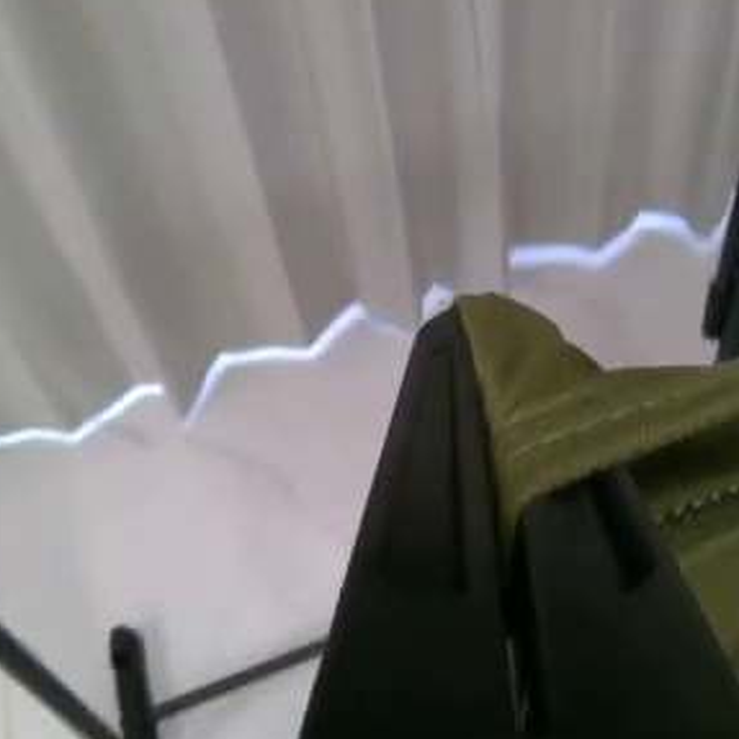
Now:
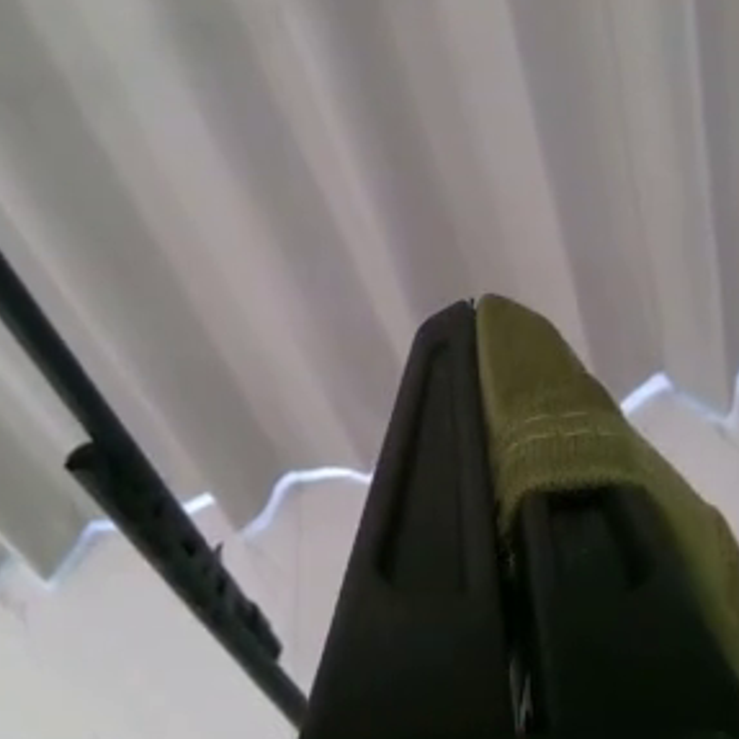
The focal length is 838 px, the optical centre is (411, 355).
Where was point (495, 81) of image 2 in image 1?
[177, 6]
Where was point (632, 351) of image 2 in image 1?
[327, 280]
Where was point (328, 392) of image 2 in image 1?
[16, 340]
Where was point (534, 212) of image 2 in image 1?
[225, 144]
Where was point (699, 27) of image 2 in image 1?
out of view
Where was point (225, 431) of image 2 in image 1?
out of view
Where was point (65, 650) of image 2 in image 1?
out of view
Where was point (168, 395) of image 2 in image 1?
out of view
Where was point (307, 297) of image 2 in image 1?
out of view
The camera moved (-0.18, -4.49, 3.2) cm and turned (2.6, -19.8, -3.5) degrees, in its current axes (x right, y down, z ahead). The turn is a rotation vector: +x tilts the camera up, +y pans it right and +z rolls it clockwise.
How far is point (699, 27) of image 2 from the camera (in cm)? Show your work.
Same point in image 1: out of view, so can't triangulate
Depth: about 100.3 cm
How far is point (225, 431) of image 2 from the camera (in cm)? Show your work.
Same point in image 1: out of view, so can't triangulate
Depth: about 138.3 cm
